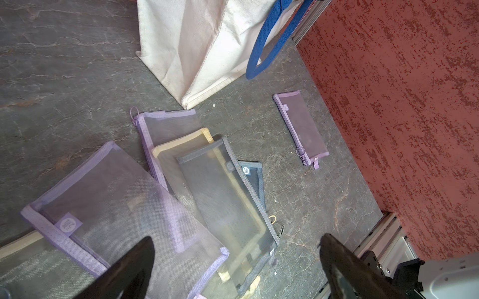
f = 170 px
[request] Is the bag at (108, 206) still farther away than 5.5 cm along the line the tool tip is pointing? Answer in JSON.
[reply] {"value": true}
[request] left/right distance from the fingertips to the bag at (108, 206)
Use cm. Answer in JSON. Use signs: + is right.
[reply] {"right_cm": -17.5}
